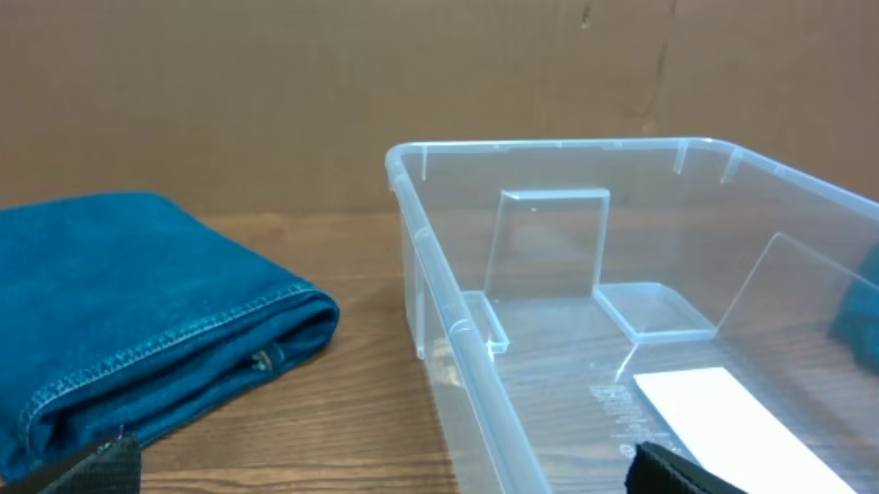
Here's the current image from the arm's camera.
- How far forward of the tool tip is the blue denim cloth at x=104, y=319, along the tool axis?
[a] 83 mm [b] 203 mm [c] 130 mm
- [b] 203 mm
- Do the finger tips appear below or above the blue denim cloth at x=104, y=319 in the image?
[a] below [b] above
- [a] below
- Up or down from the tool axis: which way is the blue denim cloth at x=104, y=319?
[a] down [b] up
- [a] down
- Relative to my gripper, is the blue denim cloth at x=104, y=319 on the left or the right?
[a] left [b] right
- [a] left
